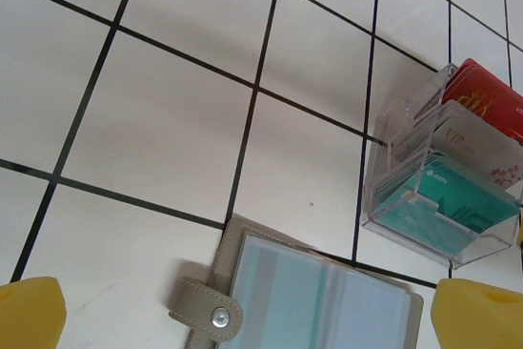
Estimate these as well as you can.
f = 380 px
Query: Does aligning the hand with the teal credit card seen at [452, 206] involve moving right? Return a boolean.
Result: True
Query: quick check: the card holder seen at [305, 320] left or right of the tool tip
Result: Right
Query: Along the tool's pointing axis, how far past the tip is the teal credit card seen at [452, 206]?
Result: Roughly 150 mm
